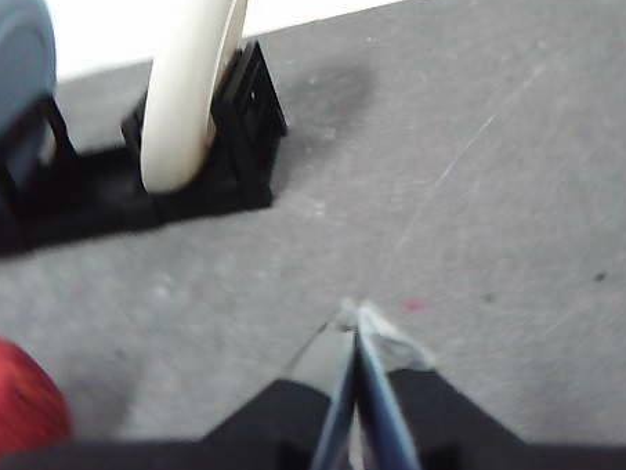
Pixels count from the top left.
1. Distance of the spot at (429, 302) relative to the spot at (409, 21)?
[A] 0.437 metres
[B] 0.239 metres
A
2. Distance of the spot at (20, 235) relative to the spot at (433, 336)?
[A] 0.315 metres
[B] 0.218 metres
A
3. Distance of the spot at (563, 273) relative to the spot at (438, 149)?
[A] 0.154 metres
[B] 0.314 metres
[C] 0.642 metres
A
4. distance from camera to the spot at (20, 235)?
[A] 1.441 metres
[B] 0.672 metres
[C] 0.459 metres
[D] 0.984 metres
C
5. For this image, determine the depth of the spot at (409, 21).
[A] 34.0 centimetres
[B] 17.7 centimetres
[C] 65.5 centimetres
C
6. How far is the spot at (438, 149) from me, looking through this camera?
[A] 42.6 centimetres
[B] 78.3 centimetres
A
